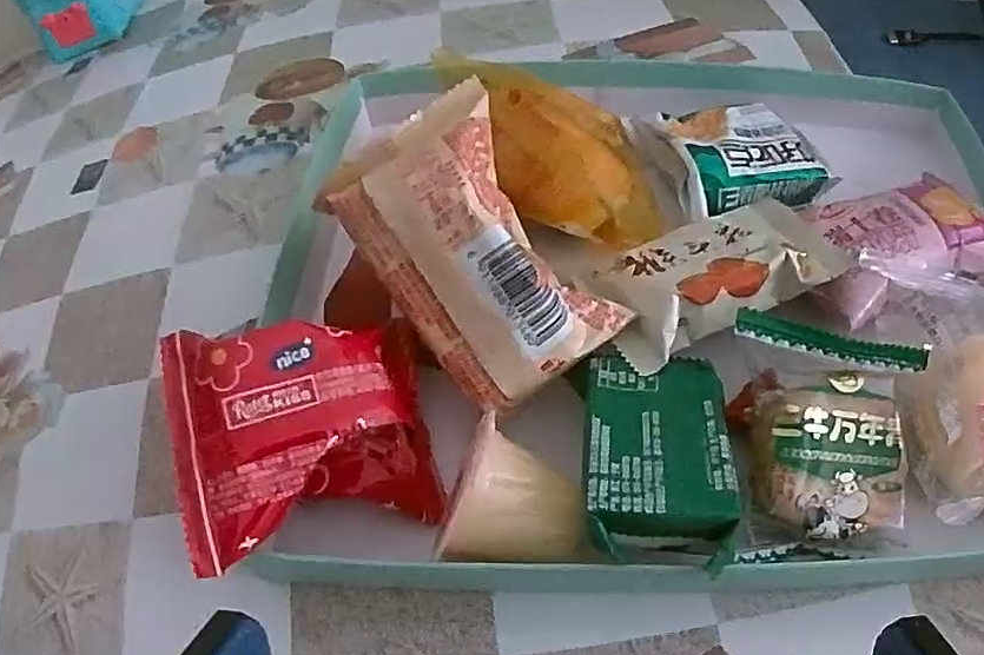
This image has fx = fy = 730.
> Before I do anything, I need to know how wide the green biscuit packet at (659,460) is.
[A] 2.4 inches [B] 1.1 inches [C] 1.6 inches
C
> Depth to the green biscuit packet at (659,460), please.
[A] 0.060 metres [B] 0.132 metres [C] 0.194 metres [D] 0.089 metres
C
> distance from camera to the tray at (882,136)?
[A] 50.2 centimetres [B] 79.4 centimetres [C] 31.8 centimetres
C
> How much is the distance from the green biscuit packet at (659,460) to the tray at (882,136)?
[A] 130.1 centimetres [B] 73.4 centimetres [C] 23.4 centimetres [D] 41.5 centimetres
C
